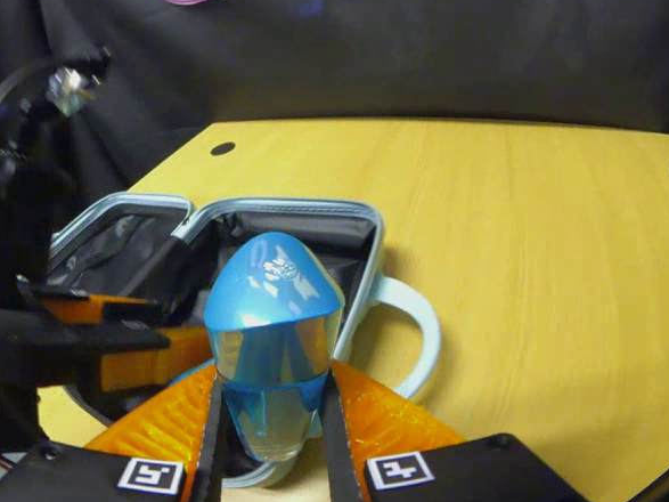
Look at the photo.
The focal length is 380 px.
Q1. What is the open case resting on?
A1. The open case is resting on a yellowish wooden table.

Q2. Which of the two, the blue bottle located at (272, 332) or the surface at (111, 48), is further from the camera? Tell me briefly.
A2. the surface at (111, 48)

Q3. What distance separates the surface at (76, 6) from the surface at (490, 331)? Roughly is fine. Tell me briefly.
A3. They're about 1.09 metres apart.

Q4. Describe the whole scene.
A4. A gripper with orange fingers holds a shiny blue and clear rounded object over an open case with a dark lining and a pale handle. The case sits on a light wooden table with a dark backdrop behind it. Another dark device with orange parts is visible on the left.

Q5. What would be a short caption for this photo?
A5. Gripper holding object above open case

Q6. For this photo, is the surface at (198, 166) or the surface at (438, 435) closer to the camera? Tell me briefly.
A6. It's the surface at (438, 435).

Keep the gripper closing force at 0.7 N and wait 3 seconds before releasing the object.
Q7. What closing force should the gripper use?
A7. The gripper should use a closing force of 0.7 N.

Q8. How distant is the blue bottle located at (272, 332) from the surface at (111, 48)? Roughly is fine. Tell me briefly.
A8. About 0.93 metres, straight-line.

